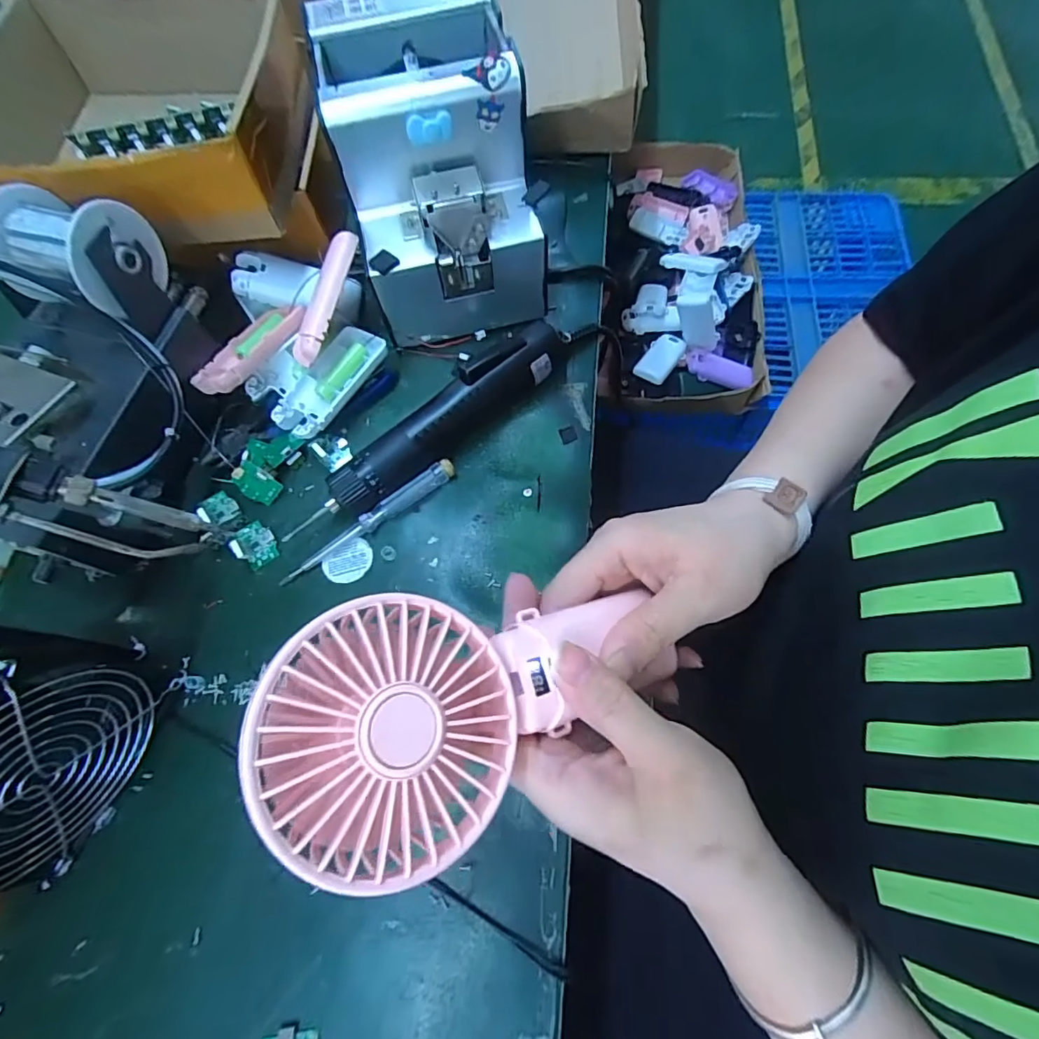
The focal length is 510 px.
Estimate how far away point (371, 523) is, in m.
0.35
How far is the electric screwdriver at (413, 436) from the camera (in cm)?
36.4
